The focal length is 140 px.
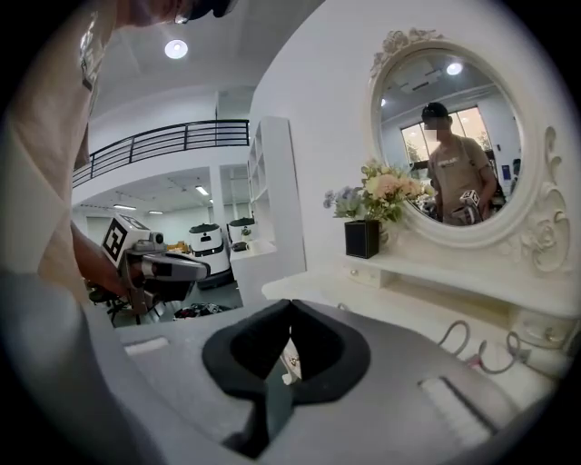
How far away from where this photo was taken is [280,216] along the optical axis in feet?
3.69

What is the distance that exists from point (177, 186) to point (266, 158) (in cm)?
433.2

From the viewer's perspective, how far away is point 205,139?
2.66 metres

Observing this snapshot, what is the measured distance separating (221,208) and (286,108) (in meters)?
2.48

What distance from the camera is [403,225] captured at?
0.38 m

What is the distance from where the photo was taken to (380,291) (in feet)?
1.20

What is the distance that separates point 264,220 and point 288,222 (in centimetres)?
66.7

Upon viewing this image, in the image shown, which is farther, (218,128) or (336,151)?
(218,128)

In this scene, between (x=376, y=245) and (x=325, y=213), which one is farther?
(x=325, y=213)

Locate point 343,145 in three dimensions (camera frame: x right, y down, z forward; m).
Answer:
(0.249, -0.404, 0.570)

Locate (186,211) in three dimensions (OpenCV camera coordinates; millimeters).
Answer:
(-3958, -727, 4420)

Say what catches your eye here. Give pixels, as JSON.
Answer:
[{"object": "oval mirror", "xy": [452, 136]}]

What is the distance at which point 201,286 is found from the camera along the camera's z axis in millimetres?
2058

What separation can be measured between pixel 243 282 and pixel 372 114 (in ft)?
4.24

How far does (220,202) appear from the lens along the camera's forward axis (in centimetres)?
285.3

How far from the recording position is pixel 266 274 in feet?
3.67

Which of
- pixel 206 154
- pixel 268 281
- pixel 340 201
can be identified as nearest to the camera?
pixel 340 201

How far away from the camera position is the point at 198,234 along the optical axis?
6.631 ft
